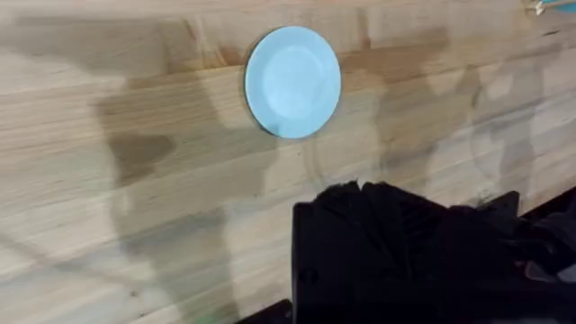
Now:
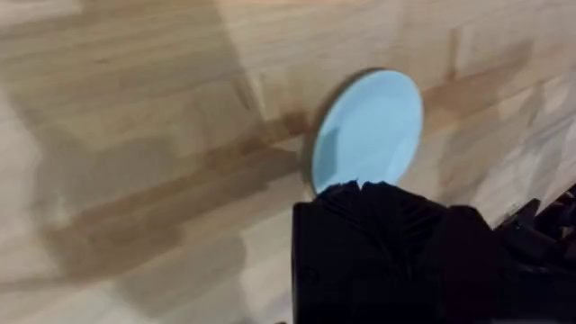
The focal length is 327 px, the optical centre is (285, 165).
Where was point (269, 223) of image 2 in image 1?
[217, 132]
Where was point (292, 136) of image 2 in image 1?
[229, 65]
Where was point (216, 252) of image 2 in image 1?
[175, 143]
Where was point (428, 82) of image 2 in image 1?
[344, 46]
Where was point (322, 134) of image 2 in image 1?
[251, 70]
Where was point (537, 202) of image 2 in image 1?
[518, 195]
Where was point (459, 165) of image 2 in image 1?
[398, 127]
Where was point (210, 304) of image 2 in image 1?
[172, 189]
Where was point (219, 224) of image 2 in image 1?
[176, 120]
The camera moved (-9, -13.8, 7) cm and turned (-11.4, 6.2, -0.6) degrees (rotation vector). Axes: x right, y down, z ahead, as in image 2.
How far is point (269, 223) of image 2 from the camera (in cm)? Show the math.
Same point in image 1: (217, 132)
Lens distortion: small
Corrected for the turn = (217, 132) rotated by (11.4, -6.2, 0.6) degrees = (176, 61)
Disparity in y = 61 - 223 = -162 px
Pixels from centre = 61 - 165 = -104 px
Depth = (focal length × move down - pixels from centre × move ahead) / disparity = (327 × (-13.8) - (-104) × 7) / (-162) = (-4512.6 - (-728)) / (-162) = -3784.6 / (-162) = 23.4 cm
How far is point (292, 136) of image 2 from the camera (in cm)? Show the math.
Same point in image 1: (229, 65)
Lens distortion: small
Corrected for the turn = (229, 65) rotated by (11.4, -6.2, 0.6) degrees = (186, -17)
Disparity in y = -17 - 136 = -153 px
Pixels from centre = -17 - 165 = -182 px
Depth = (focal length × move down - pixels from centre × move ahead) / disparity = (327 × (-13.8) - (-182) × 7) / (-153) = (-4512.6 - (-1274)) / (-153) = -3238.6 / (-153) = 21.2 cm
